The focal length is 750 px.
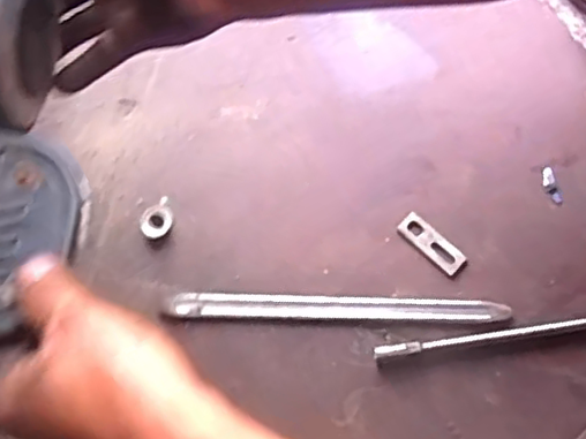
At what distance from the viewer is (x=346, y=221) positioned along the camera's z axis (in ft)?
2.123

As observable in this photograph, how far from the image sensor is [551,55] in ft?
2.188

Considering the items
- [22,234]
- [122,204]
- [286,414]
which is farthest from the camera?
[122,204]

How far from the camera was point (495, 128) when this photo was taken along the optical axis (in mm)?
656

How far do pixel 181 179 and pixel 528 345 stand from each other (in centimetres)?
33.1

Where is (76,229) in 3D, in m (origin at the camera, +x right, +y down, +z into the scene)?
(-0.108, 0.006, 0.392)

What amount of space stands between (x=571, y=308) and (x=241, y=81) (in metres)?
0.350

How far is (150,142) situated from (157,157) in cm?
1.5

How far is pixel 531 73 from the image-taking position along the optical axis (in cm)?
66.7

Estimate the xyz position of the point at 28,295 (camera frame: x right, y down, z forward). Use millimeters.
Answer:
(-125, 37, 372)

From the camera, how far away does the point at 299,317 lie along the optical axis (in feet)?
2.070

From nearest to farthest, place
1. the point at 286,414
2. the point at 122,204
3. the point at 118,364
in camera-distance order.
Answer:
the point at 118,364 < the point at 286,414 < the point at 122,204

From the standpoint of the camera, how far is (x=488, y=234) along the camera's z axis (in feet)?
2.058

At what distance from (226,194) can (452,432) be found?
0.281m

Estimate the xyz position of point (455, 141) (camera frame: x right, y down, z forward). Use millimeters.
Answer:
(144, -70, 658)

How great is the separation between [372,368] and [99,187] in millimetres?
283

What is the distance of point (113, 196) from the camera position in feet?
2.218

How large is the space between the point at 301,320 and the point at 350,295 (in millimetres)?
46

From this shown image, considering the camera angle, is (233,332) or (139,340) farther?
(233,332)

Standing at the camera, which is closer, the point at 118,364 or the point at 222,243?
the point at 118,364

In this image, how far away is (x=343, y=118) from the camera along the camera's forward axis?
0.681 metres

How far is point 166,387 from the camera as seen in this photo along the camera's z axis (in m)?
0.287

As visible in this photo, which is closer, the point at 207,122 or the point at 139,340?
the point at 139,340
